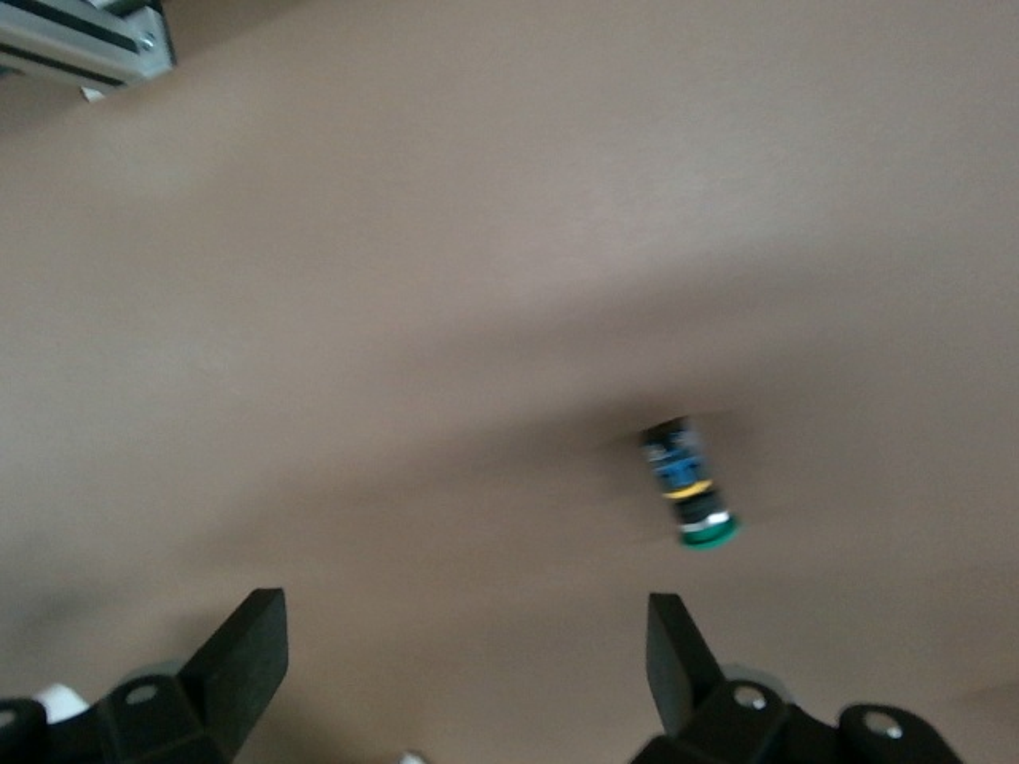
* **object width the similar green-capped switch seen at 688,483:** 3.0 cm
* **longest extent of the similar green-capped switch seen at 688,483:** 8.3 cm
